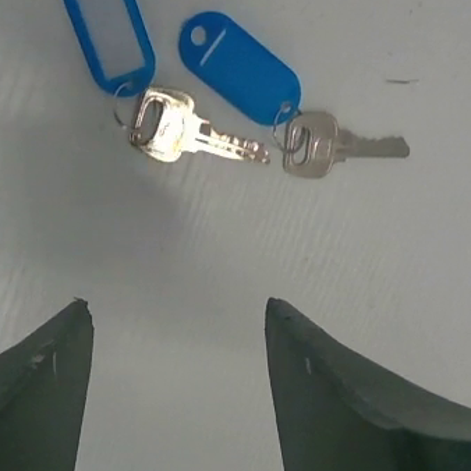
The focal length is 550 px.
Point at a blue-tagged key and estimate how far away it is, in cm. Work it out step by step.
Position in the image: (219, 52)
Opposite edges: (186, 24), (294, 113)
Size in the image = √((294 − 186)² + (113 − 24)²) = 140 px
Actual size ≈ 5.1 cm
Distance = focal length × actual size ÷ size in the image = 550 × 5.1 ÷ 140 = 20.0 cm
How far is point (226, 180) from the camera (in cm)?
20.3
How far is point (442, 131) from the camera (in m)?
0.216
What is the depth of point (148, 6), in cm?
18.1
